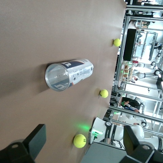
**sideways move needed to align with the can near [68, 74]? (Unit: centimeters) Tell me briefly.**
5.3 cm left, approximately.

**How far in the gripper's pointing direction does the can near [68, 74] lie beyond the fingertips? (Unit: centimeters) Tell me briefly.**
About 18.4 cm.

